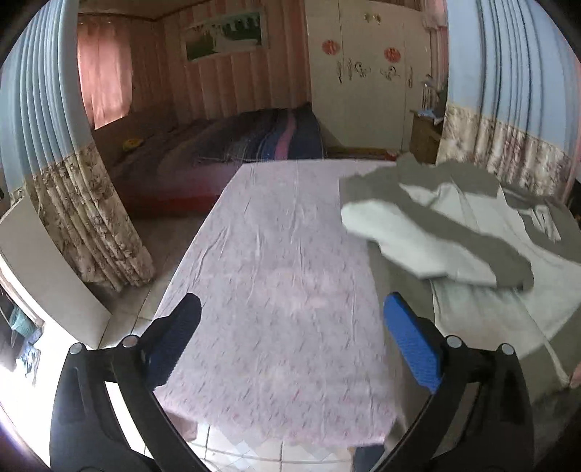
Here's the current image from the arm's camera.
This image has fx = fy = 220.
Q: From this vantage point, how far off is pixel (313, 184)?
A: 0.6 m
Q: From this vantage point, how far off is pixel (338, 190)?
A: 0.5 m
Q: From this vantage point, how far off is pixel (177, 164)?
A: 1.6 m
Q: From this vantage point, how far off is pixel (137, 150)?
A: 2.0 m
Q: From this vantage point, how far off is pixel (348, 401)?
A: 0.2 m
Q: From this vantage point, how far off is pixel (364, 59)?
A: 2.0 m
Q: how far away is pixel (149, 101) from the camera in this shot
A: 2.4 m
